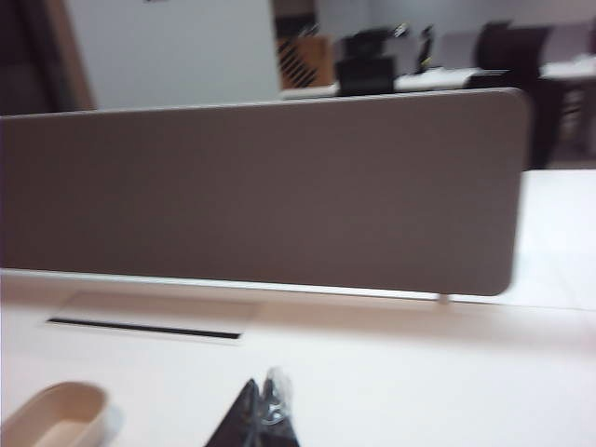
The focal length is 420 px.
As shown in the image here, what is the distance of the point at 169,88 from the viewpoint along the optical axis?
1.648 m

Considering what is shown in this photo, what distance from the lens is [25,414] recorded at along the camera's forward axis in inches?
20.34

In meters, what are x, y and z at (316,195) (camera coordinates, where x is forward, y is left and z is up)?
(0.679, -0.021, 0.043)

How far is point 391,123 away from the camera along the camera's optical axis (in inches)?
23.81

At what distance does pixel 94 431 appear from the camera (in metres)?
0.492

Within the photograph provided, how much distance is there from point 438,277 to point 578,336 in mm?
213

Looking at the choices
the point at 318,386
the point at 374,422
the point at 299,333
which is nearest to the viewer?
the point at 374,422

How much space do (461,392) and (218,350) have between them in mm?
356

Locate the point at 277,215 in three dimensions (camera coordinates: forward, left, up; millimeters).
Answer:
(712, 44, 11)

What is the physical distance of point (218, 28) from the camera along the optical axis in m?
1.775

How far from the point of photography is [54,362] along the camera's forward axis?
669mm

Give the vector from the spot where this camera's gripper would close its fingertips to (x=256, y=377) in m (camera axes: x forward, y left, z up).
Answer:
(0.506, 0.057, -0.183)

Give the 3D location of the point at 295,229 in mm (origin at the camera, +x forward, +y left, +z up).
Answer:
(717, 13, -13)

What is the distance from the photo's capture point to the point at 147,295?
2.725ft

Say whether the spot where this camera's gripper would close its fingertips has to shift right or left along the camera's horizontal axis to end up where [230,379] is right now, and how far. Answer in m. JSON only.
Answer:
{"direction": "left", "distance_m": 0.094}

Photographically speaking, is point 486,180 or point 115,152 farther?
point 115,152

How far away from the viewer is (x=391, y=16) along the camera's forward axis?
3.600 metres

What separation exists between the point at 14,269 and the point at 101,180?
0.359 meters

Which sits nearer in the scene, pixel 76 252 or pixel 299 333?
pixel 299 333

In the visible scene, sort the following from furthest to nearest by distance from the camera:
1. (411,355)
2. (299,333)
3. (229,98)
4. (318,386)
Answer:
(229,98), (299,333), (411,355), (318,386)

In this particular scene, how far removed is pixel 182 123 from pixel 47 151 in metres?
0.279

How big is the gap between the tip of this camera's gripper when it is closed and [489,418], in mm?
513

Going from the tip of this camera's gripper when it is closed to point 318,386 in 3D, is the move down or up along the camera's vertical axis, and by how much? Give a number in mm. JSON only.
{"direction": "down", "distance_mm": 186}

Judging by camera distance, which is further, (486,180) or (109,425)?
(486,180)

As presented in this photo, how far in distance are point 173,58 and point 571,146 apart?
3012 millimetres

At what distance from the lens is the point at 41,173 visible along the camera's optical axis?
783mm

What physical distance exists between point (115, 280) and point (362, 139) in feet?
1.984
